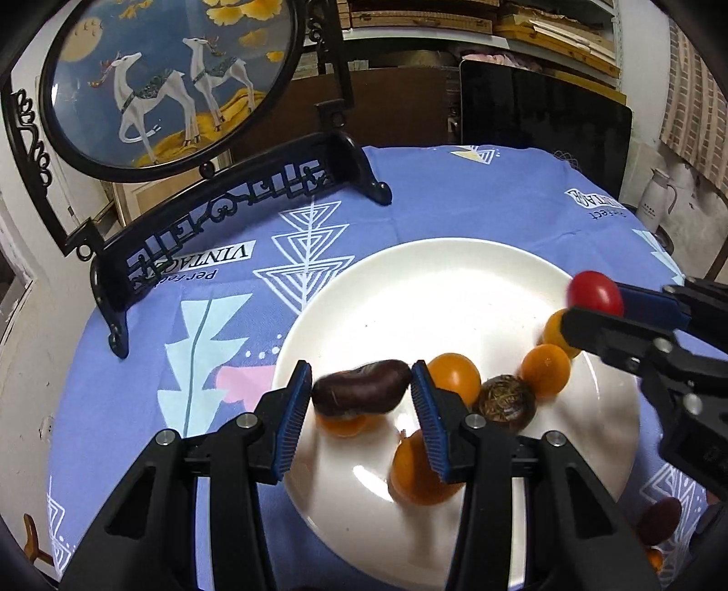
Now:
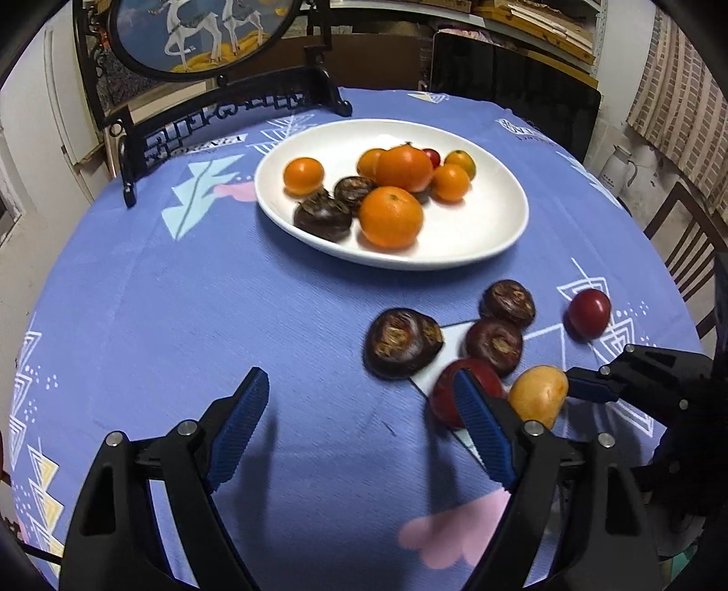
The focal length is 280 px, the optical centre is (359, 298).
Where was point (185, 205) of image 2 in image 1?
[185, 395]
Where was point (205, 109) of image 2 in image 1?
[193, 213]
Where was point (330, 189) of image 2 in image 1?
hidden
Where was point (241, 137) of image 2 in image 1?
[247, 247]
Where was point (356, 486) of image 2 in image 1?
out of view
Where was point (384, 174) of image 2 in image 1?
hidden
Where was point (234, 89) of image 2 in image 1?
[225, 180]
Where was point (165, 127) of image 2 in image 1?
[146, 243]
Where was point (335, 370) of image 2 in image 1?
out of view
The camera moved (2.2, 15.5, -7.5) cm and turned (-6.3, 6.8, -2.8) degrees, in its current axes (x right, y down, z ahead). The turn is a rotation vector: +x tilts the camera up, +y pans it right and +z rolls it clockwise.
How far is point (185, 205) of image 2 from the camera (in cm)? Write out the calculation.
Same point in image 1: (185, 395)
Lens distortion: too large to triangulate
Depth ≈ 25.6 cm
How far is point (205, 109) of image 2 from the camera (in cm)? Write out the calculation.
Same point in image 1: (193, 213)
Lens distortion: too large to triangulate
Depth ≈ 31.1 cm
